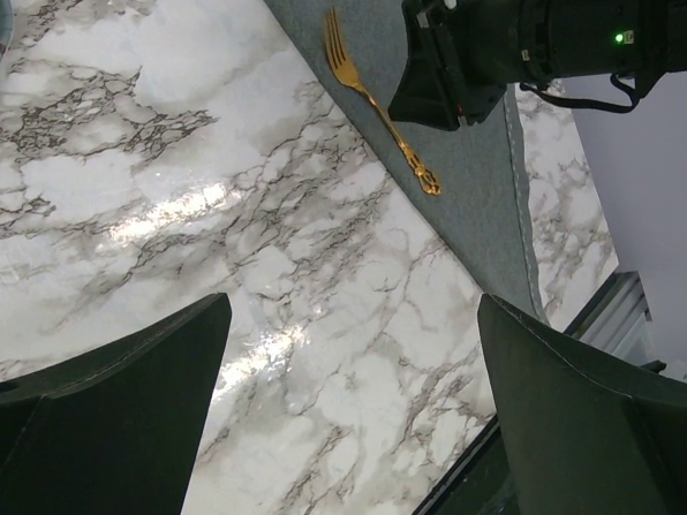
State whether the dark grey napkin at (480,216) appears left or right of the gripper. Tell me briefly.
Right, judging by the image.
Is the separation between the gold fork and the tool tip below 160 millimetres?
nope
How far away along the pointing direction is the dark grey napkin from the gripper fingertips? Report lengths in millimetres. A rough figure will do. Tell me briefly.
I'd say 275 millimetres.
